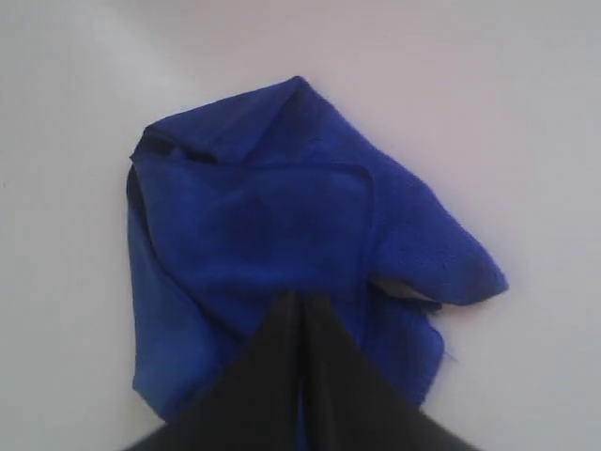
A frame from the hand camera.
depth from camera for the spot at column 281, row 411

Roughly 2.7 in from the viewpoint.

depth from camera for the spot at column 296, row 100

Roughly 13.2 in from the viewpoint.

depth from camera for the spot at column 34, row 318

Roughly 14.3 in from the viewpoint.

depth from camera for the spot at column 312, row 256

Roughly 11.0 in from the viewpoint.

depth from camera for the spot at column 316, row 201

Roughly 11.3 in from the viewpoint.

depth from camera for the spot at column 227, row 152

Roughly 13.0 in from the viewpoint.

